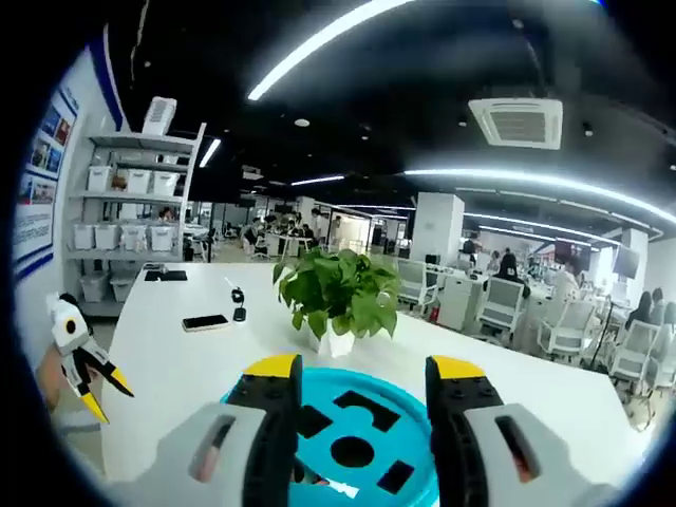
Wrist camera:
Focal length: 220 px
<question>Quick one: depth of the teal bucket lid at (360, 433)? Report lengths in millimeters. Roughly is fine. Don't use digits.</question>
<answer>One hundred forty-eight millimetres</answer>
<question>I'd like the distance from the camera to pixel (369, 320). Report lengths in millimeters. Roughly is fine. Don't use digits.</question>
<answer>Five hundred twenty-nine millimetres</answer>
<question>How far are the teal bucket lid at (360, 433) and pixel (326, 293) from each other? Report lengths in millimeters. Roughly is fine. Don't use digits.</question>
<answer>Three hundred eighty-nine millimetres</answer>
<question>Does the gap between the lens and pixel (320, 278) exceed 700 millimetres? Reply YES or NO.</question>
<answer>NO</answer>
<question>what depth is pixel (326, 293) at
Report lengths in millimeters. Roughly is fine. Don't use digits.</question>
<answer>Five hundred twenty-four millimetres</answer>
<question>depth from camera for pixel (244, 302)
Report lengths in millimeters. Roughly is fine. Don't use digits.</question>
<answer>Eight hundred sixty-nine millimetres</answer>
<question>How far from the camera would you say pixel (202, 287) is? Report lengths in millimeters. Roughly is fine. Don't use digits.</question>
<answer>Nine hundred six millimetres</answer>
